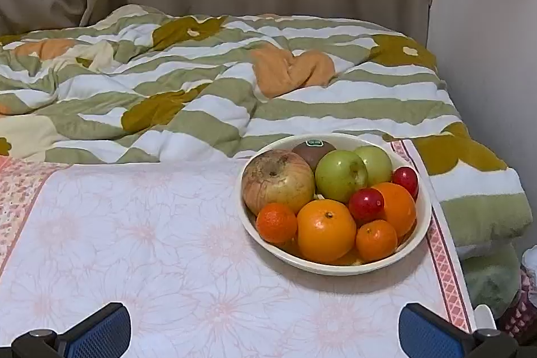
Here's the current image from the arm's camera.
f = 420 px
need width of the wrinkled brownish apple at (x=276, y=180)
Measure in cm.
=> 7.0 centimeters.
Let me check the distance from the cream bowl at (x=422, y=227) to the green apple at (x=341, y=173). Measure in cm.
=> 9.4 centimeters.
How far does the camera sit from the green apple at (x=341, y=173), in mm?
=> 386 millimeters.
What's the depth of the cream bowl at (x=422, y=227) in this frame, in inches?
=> 15.1 inches.
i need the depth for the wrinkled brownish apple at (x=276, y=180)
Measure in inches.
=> 15.4 inches.
